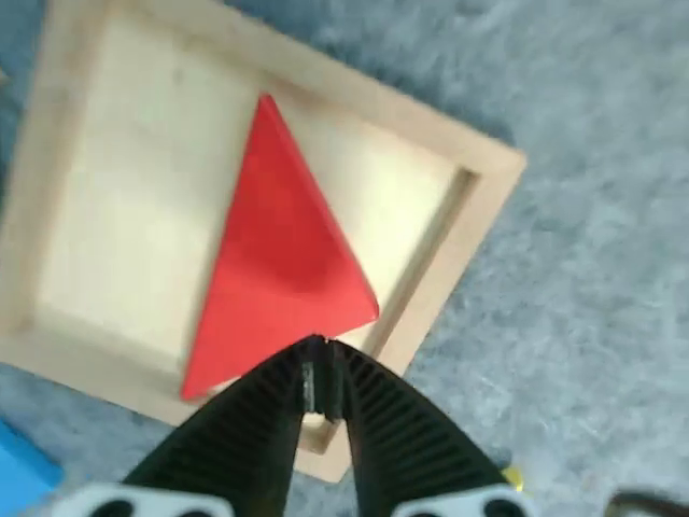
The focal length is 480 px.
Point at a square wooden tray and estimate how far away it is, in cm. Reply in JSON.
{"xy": [409, 128], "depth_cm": 12.2}
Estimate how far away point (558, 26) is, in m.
0.122
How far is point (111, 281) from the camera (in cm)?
14.6
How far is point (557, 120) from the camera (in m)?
0.129
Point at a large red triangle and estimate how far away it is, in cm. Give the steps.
Position in the image: (279, 247)
Opposite edges: (221, 245), (369, 285)
Apparent size = √((369 - 221)² + (285 - 245)²) = 153 px
Real size ≈ 4.4 cm
Depth = focal length · real size / apparent size = 480 · 4.4 / 153 = 13.8 cm
